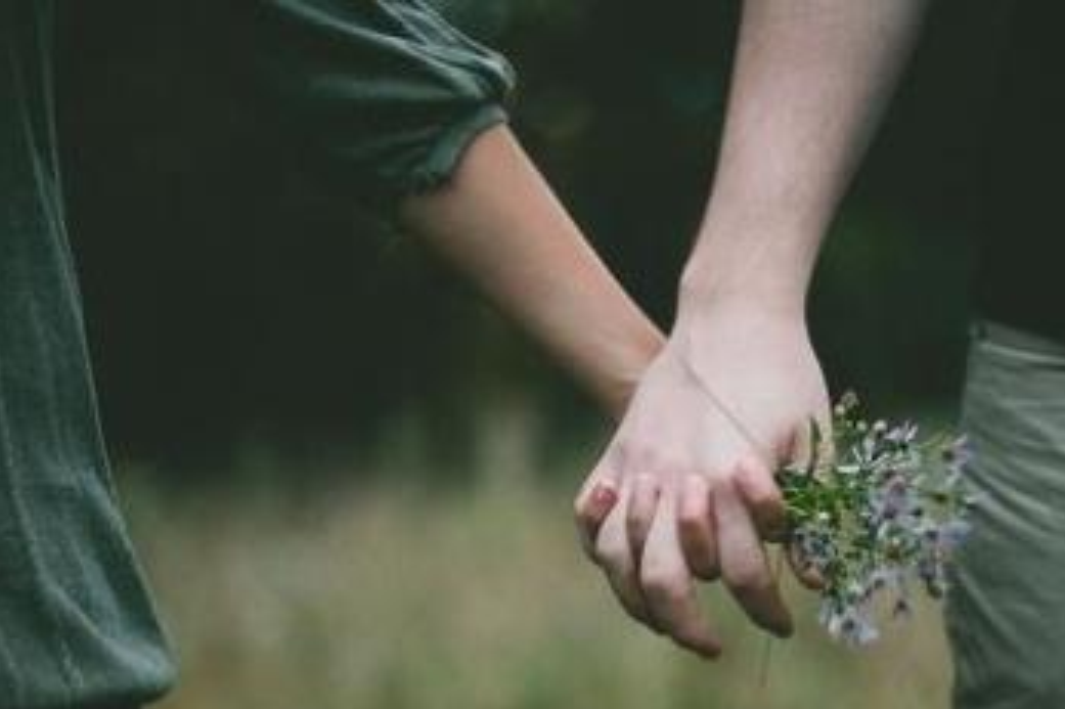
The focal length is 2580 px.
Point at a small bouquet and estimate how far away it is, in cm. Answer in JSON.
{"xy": [876, 517], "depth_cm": 121.1}
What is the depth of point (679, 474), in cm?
119.4
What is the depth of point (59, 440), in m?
1.073
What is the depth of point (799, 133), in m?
1.244
